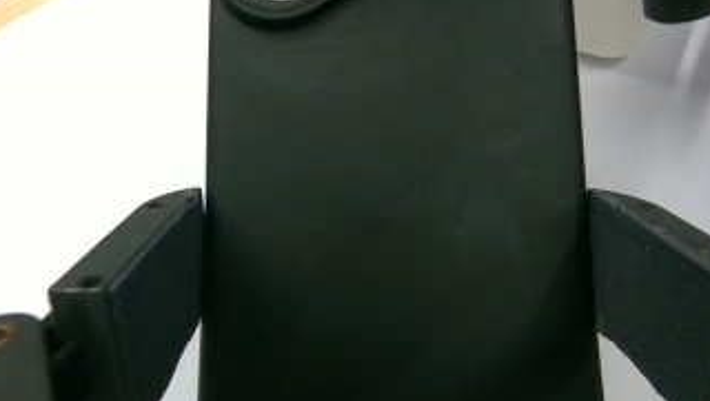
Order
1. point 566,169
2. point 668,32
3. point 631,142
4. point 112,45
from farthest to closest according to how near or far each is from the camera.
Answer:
1. point 112,45
2. point 668,32
3. point 631,142
4. point 566,169

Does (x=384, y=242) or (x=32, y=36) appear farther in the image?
(x=32, y=36)

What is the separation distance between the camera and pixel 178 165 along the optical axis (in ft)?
0.782

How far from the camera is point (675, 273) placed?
2.67 inches

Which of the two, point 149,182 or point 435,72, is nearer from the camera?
point 435,72

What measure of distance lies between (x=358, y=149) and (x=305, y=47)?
0.021 meters

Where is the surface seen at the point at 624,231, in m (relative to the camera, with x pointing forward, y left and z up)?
(0.077, -0.043, -0.005)

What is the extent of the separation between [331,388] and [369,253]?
2.5 centimetres

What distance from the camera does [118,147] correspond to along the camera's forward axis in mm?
249

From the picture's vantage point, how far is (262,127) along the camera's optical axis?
8.8 centimetres

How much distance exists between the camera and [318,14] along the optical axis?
0.291 feet

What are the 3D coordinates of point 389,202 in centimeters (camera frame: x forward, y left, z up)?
(8.7, -0.6, 0.0)

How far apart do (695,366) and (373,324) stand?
0.047 meters

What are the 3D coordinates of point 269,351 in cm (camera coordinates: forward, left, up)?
(8.7, 1.5, -2.7)

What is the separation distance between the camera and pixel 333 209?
8.7 centimetres

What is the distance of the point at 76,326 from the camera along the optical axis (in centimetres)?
6.4

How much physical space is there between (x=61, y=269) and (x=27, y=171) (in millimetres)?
70

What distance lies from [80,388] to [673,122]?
10.37 inches

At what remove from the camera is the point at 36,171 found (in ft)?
0.794

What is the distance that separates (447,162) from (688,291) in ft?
0.134

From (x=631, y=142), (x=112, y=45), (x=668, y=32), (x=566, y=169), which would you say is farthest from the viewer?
(x=112, y=45)

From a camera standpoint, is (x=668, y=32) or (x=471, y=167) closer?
(x=471, y=167)

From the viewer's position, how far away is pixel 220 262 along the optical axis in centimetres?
9.0
